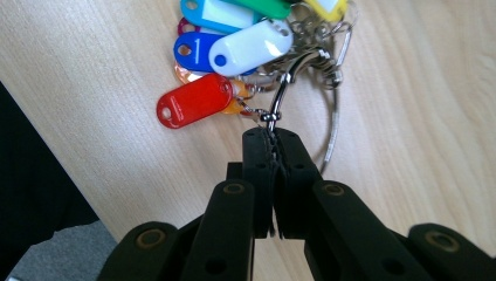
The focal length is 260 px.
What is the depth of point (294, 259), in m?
0.199
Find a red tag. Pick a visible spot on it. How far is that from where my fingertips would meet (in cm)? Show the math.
Where the fingertips would meet: pixel (267, 155), depth ≈ 11.2 cm
Red tag: pixel (201, 97), depth ≈ 14.4 cm
Forward = object depth − fingertip depth = 14.4 − 11.2 = 3.2 cm
Right of the fingertips ≈ -3.5 cm
Down from the fingertips ≈ -3.1 cm
Distance = √(forward² + right² + down²) = √(3.2² + (-3.5)² + (-3.1)²) = 5.7 cm
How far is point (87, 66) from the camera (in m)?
0.142
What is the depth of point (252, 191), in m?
0.073
